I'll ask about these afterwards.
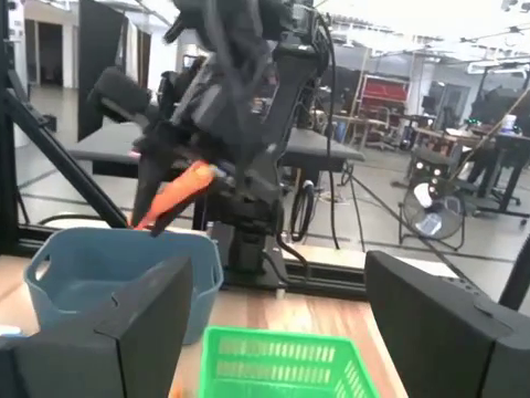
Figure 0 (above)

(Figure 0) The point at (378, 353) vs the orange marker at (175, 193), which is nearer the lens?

The orange marker at (175, 193).

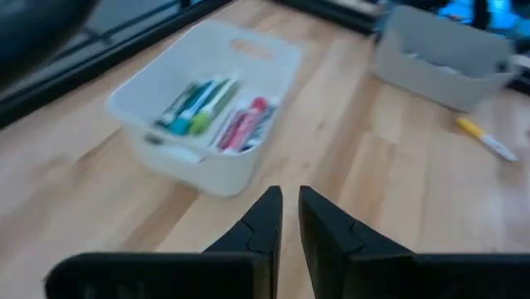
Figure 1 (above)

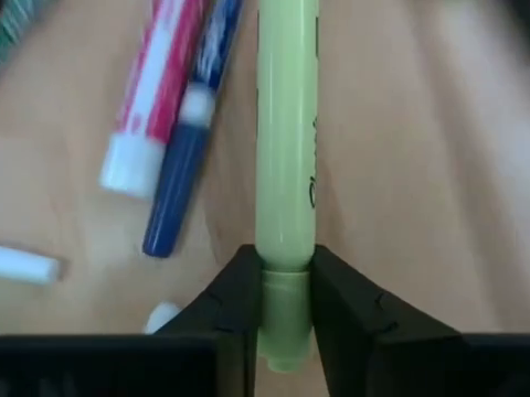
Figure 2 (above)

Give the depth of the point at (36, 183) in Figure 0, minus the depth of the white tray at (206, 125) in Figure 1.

2.46 meters.

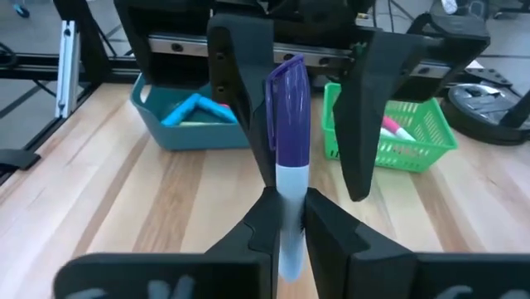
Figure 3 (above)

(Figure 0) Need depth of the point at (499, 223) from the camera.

4.00 meters.

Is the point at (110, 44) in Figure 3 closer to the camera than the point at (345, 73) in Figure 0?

Yes.

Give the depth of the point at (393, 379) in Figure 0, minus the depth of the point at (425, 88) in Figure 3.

0.23 meters.

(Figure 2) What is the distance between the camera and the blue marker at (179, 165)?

0.12 meters.

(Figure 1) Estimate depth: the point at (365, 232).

0.07 meters.

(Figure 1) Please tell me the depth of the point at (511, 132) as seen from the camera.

0.43 meters.

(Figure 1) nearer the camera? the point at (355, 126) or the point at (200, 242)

The point at (200, 242).

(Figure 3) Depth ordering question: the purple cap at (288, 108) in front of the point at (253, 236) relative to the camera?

No.

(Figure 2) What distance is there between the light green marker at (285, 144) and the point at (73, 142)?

0.09 meters.

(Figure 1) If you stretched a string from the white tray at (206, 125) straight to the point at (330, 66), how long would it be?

0.26 meters.

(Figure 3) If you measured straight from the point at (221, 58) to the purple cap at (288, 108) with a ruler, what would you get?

0.05 meters.

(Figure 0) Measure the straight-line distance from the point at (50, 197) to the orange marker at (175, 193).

2.73 meters.

